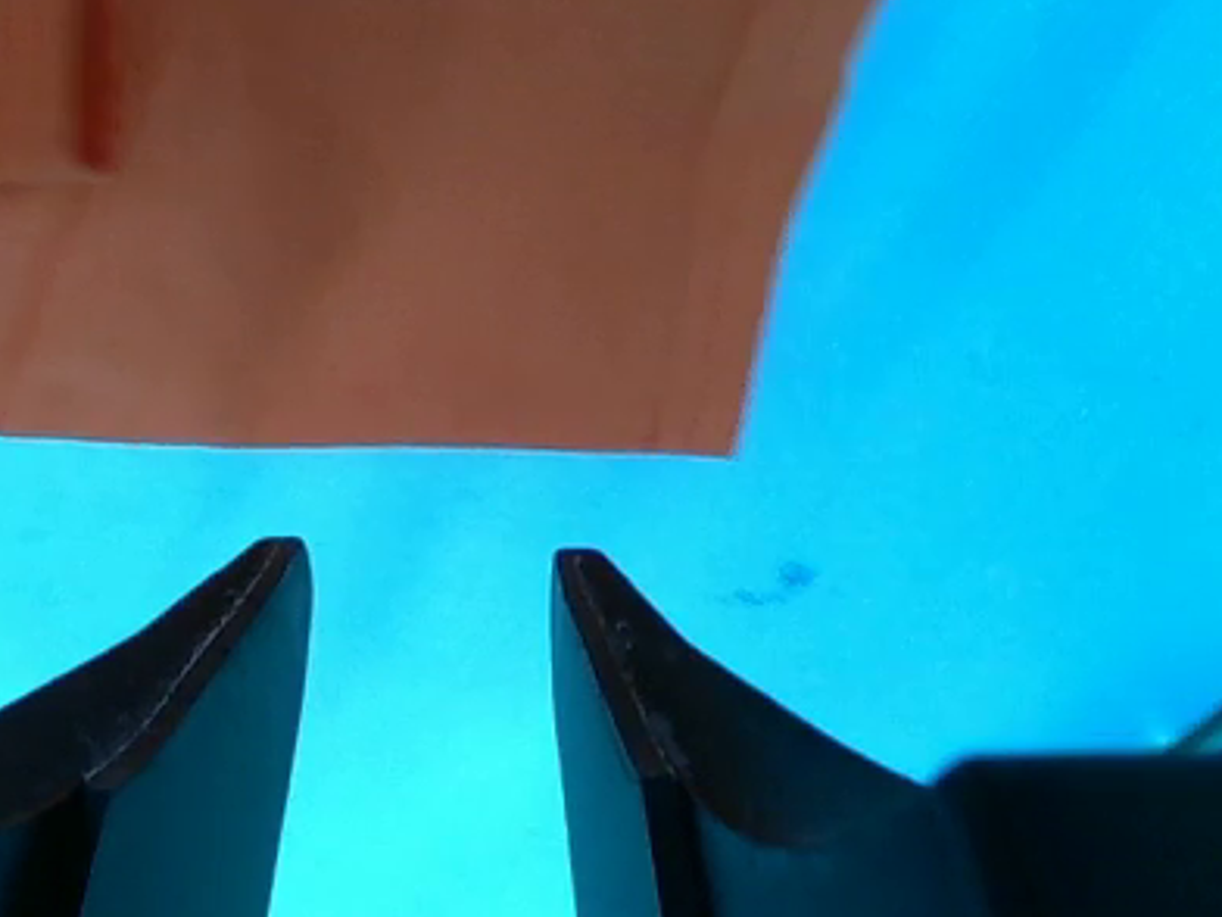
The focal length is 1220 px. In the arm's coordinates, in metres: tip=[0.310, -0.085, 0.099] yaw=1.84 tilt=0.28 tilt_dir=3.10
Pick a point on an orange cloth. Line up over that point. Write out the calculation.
Orange cloth: at (76, 51)
Going straight down, the gripper lands at: (408, 260)
Offset right in the picture ~ -0.050 m
Offset up in the picture ~ 0.041 m
Picture right, in the arm's axes = (cos(yaw), sin(yaw)) = (cos(1.84), sin(1.84)) = (-0.266, 0.964)
Picture up, in the arm's axes = (-sin(yaw), cos(yaw)) = (-0.964, -0.266)
Move = offset right * picture right + offset up * picture up = -0.050 * (-0.266, 0.964) + 0.041 * (-0.964, -0.266) = (-0.026, -0.059) m
Goal = tip + move = (0.310, -0.085) + (-0.026, -0.059) = (0.284, -0.144) m
Distance to move = sqrt((-0.026)**2 + (-0.059)**2) = 0.064 m
Lined up before the move (within 0.02 m)? 0.064 >= 0.02, so no
